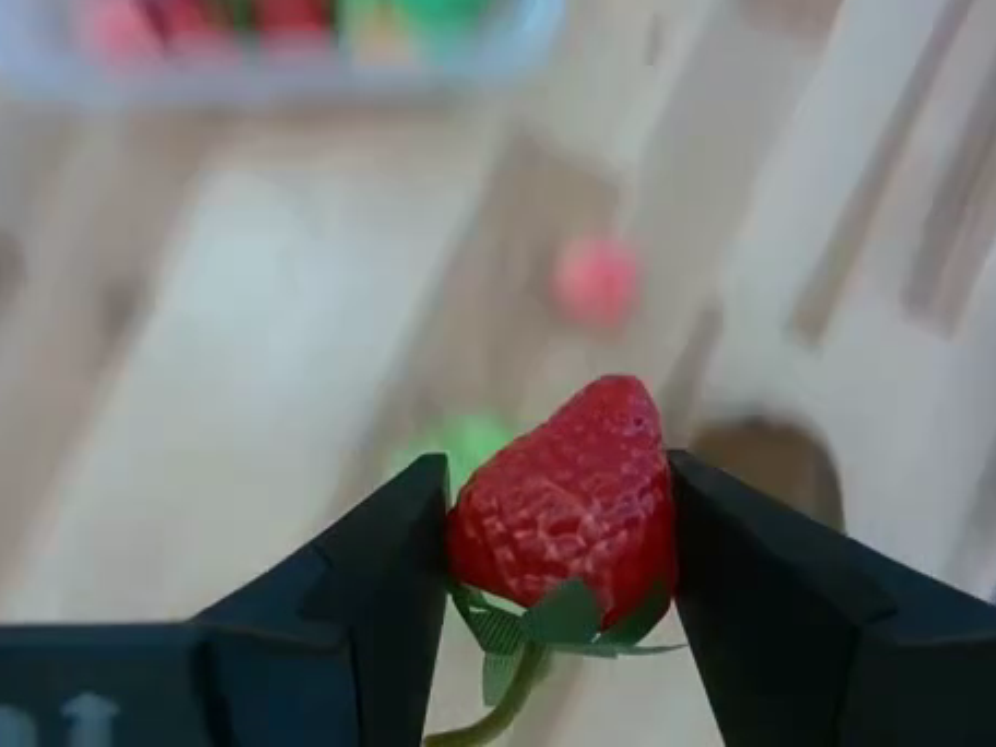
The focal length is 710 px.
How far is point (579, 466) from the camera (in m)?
0.093
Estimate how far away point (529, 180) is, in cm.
25.4
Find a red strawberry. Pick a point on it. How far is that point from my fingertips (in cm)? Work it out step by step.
Where the fingertips would meet: pixel (550, 485), depth ≈ 11.0 cm
Red strawberry: pixel (562, 510), depth ≈ 8.7 cm
Forward = object depth − fingertip depth = 8.7 − 11.0 = -2.3 cm
Right of the fingertips ≈ -0.1 cm
Down from the fingertips ≈ -0.1 cm
Total distance = √(forward² + right² + down²) = √((-2.3)² + (-0.1)² + (-0.1)²) = 2.3 cm
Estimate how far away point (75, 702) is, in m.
0.036
